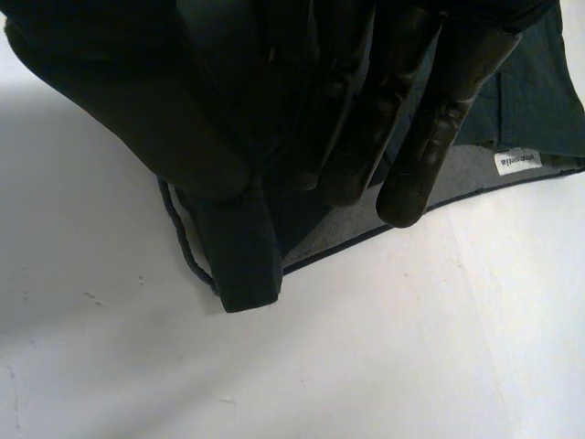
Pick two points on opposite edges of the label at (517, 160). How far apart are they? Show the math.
True size ≈ 1.9 cm
Opposite edges: (515, 148), (520, 171)
Size in the image = √((520 − 515)² + (171 − 148)²) = 24 px
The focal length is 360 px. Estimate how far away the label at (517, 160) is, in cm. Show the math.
Distance = focal length × true size ÷ size in the image = 360 × 1.9 ÷ 24 = 28.5 cm
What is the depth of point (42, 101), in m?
0.12
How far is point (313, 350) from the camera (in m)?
0.16
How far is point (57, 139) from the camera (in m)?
0.12
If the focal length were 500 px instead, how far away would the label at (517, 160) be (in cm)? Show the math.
Distance = focal length × true size ÷ size in the image = 500 × 1.9 ÷ 24 = 39.6 cm
